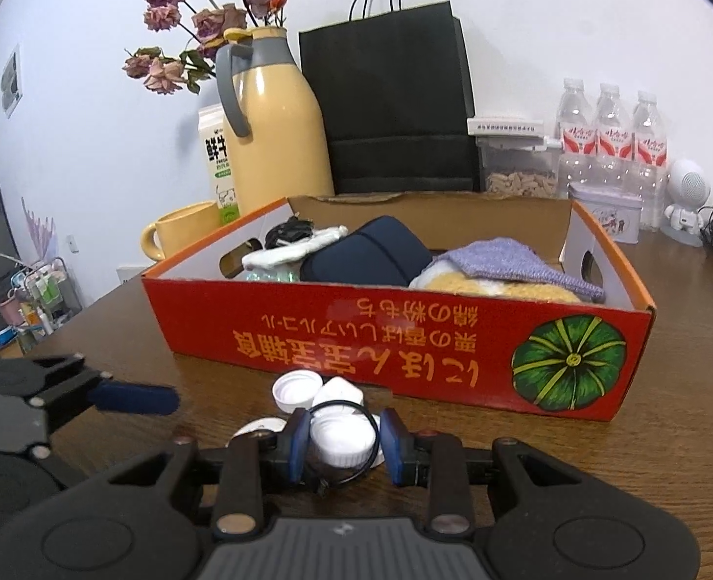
The depth of the point at 90,454 is 173 mm.
The actual distance between the point at 281,359 and the point at 250,374 is close to 32 mm.
The distance from the point at 286,360 to the point at 647,228 is 578 mm.
The distance separating the point at 90,454 and the point at 94,315 is roughly 282 mm.
